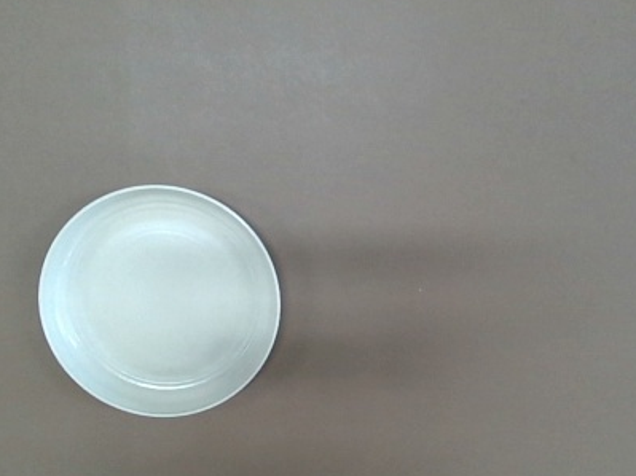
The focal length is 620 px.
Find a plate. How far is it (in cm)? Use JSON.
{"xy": [160, 301], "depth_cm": 53.0}
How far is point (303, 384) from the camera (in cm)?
55.5
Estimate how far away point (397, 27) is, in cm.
49.2
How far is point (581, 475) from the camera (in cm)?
58.0
